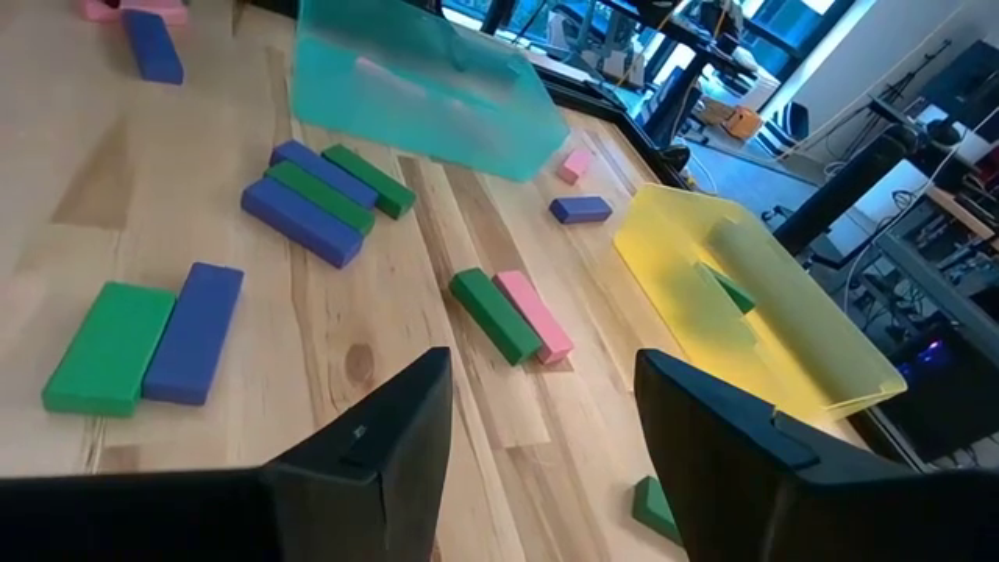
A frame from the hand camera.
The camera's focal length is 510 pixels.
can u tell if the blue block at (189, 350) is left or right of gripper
left
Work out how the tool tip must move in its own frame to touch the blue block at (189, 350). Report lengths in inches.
left 6.1; down 2.1; forward 4.2
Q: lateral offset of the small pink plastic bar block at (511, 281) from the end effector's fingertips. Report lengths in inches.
left 0.4
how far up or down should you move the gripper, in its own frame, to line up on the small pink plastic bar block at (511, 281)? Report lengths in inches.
down 3.0
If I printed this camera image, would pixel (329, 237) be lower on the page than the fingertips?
no
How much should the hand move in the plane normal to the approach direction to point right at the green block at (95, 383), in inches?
left 7.0; down 2.1
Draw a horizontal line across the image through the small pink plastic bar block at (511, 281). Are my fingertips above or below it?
below
